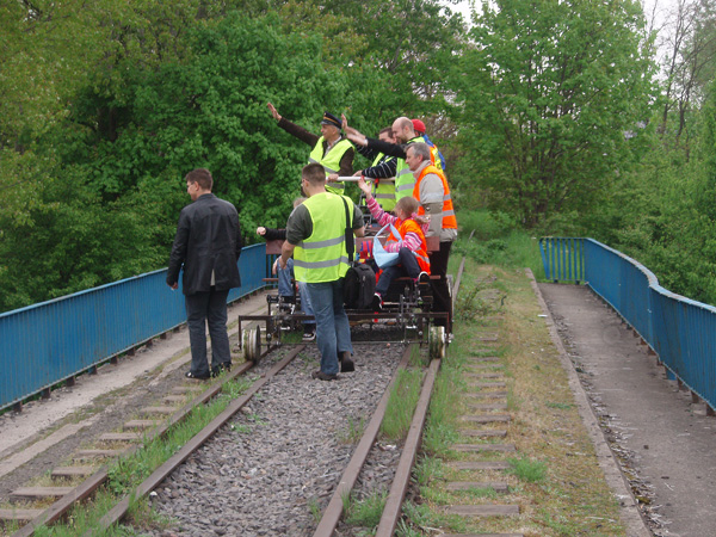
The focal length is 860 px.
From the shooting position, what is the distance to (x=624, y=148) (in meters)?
30.3

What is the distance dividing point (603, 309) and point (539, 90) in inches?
559

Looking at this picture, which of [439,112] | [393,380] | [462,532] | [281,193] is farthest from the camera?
[439,112]

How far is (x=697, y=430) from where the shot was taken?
8891 mm

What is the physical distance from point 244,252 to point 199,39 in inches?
234

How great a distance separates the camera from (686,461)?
7.86 meters

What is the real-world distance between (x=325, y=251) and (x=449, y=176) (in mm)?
39395

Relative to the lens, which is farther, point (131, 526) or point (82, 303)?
point (82, 303)

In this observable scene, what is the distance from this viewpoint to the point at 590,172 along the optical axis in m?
30.7

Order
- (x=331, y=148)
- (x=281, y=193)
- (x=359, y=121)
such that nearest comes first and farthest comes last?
(x=331, y=148) < (x=281, y=193) < (x=359, y=121)

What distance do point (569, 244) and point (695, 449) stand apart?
51.6ft

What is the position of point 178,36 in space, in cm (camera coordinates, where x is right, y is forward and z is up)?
(-504, 2412, 651)

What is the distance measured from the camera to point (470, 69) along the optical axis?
104 ft

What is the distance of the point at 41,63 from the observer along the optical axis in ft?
61.4

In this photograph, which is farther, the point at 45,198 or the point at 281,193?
the point at 281,193

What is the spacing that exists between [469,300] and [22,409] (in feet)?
24.3

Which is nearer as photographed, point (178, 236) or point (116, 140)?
point (178, 236)

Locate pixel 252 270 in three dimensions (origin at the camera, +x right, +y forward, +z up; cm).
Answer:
(-240, 1950, -4)

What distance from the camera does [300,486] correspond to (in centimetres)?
650

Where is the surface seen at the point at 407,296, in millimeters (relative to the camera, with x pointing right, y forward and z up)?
(613, 10633, -347)

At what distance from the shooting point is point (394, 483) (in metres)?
6.07

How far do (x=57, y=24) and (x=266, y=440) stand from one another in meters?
15.9

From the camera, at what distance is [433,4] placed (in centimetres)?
4334
